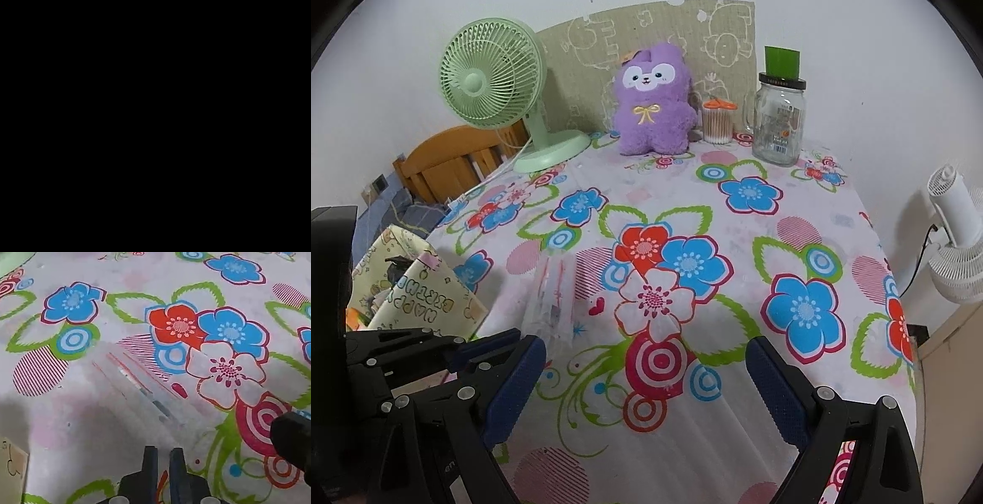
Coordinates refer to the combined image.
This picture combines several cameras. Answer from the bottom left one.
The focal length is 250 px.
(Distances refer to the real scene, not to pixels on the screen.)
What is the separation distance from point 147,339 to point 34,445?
13.2cm

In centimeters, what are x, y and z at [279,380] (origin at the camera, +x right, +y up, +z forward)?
(10.7, -0.1, 19.7)

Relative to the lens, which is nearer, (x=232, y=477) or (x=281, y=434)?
(x=281, y=434)

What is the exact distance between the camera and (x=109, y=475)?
152 mm

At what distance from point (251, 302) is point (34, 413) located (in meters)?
0.251

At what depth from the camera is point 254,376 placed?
20.0 cm

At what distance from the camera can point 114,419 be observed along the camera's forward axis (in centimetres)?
17.6

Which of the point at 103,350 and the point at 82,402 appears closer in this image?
the point at 82,402

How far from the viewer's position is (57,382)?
7.72 inches

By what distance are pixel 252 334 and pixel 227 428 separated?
10.9 centimetres

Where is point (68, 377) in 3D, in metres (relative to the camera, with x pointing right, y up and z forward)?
(-0.072, 0.001, 0.199)

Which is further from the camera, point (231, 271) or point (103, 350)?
point (231, 271)

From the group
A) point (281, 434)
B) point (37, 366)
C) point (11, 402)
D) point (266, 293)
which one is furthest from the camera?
point (266, 293)

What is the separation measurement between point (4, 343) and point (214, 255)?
309mm

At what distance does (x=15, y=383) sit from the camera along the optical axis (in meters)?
0.196

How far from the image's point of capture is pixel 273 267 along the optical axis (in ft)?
1.063

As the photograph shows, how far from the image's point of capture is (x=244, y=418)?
17.6 cm

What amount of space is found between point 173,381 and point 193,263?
203 millimetres

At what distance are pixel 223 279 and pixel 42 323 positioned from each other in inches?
8.76

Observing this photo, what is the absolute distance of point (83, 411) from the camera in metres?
0.180

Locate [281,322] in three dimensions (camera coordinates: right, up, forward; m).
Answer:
(0.138, 0.062, 0.244)

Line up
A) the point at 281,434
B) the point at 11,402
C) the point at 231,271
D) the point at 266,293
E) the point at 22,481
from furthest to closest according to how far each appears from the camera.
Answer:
the point at 231,271 > the point at 266,293 > the point at 11,402 > the point at 22,481 > the point at 281,434

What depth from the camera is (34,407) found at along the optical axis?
0.596ft
